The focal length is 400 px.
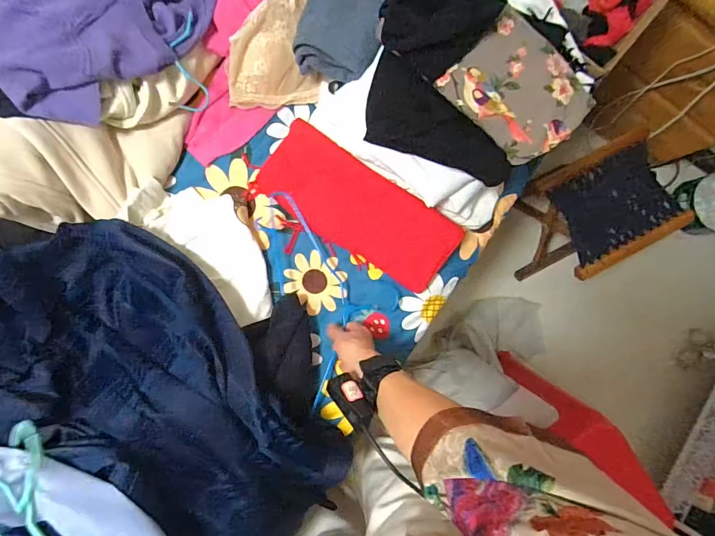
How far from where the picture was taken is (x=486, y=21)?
1.595 feet

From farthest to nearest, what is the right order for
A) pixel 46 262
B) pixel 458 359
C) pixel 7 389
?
pixel 458 359 > pixel 46 262 > pixel 7 389

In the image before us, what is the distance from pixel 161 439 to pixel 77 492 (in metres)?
0.108

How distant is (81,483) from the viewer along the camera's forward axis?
0.474 m

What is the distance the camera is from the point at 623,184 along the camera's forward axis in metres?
1.036

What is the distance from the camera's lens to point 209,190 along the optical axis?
26.30 inches

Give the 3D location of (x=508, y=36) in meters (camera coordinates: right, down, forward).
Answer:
(0.179, -0.278, 0.499)

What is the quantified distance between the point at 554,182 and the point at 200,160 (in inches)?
33.84

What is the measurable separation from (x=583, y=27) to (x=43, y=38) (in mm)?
799

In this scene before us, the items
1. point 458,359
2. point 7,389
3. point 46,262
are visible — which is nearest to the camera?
point 7,389

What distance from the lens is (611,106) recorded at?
1.215 metres

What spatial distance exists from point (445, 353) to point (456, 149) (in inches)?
30.93

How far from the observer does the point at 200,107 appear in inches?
25.28

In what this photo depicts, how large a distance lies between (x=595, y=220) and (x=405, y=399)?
81.8 centimetres

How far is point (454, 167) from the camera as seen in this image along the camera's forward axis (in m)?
0.606

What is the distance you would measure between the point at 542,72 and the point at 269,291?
0.487 meters

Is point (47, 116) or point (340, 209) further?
point (340, 209)

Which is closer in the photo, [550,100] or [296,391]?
[550,100]

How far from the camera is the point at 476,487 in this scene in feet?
1.086

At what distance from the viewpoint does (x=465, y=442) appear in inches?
13.78

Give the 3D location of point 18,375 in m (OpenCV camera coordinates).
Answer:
(-0.460, 0.146, 0.514)

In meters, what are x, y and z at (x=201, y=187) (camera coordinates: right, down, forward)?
(-0.264, -0.135, 0.662)

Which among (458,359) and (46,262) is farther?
(458,359)
